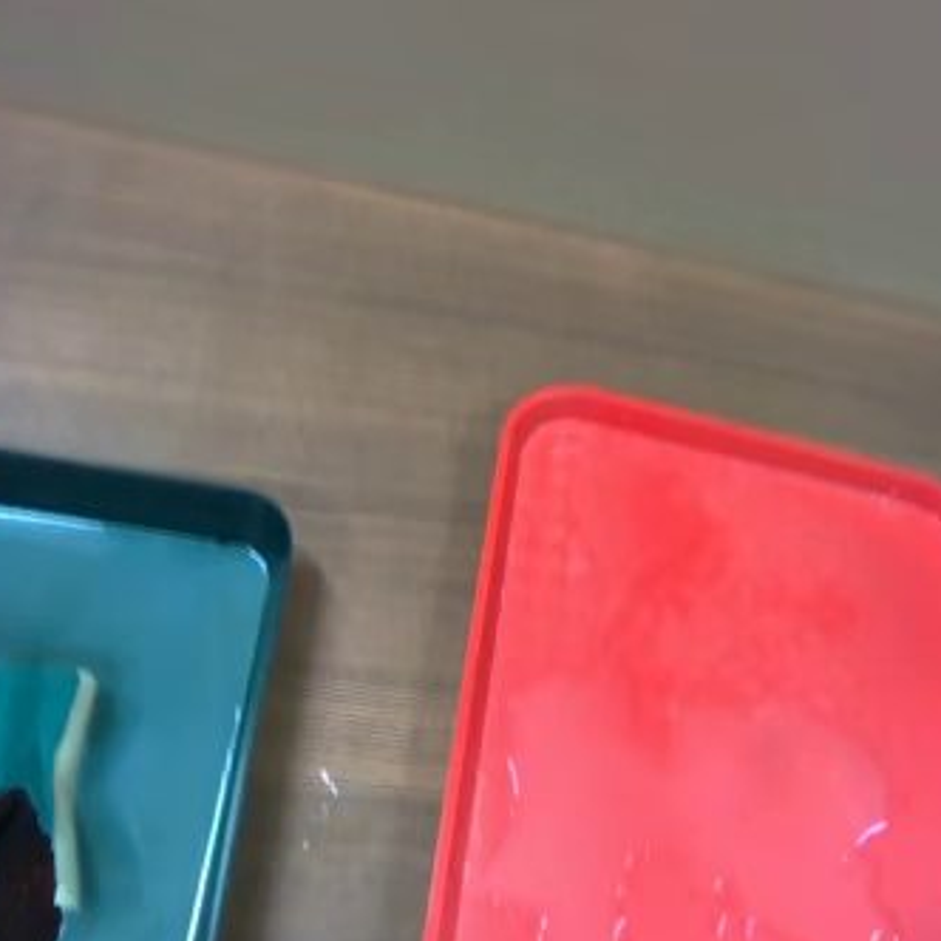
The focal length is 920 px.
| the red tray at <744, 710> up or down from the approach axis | down |
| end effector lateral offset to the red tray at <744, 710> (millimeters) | 115 to the right |
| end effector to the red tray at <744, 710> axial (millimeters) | 291 |
